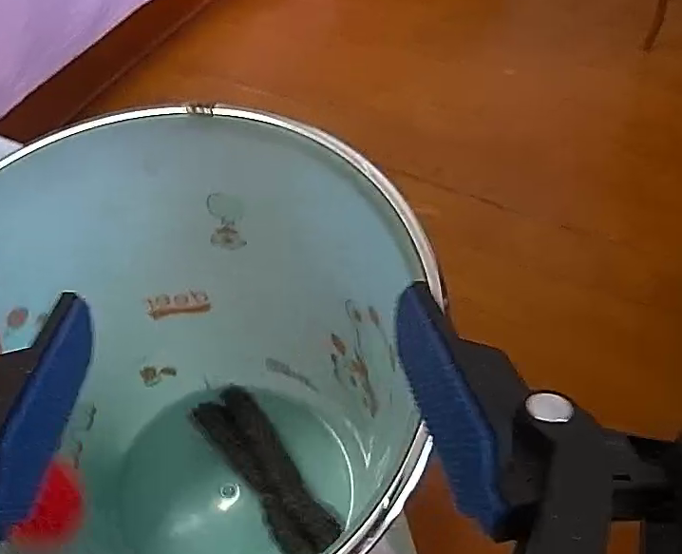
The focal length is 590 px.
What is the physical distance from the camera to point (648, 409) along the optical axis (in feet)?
2.443

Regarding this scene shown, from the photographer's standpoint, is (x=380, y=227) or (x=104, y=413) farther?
(x=104, y=413)

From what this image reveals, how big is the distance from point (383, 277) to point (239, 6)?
138.1 cm

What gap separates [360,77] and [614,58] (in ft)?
1.966

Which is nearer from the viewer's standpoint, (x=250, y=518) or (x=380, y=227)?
(x=380, y=227)

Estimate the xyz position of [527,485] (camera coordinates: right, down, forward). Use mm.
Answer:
(26, 29, 75)

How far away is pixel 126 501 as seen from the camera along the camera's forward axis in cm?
34.5

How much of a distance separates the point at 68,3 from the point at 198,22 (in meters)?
0.414

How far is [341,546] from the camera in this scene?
136mm

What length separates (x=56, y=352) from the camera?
0.095 meters

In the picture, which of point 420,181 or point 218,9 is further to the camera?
point 218,9

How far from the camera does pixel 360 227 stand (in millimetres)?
226

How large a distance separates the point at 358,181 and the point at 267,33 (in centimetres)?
123.0

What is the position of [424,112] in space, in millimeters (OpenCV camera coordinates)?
(169, -315, 1118)

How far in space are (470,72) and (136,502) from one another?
1.088 meters

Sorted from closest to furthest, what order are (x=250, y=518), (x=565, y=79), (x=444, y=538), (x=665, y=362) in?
(x=250, y=518) → (x=444, y=538) → (x=665, y=362) → (x=565, y=79)

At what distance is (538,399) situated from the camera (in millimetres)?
86

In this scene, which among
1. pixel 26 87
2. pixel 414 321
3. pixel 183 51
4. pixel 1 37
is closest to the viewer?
pixel 414 321

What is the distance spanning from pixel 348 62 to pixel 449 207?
0.460 m

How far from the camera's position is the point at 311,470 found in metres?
0.361

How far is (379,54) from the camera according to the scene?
4.059ft

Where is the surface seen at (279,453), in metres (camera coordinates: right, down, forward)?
(-0.035, 0.114, 0.364)

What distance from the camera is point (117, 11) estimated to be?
3.695 feet
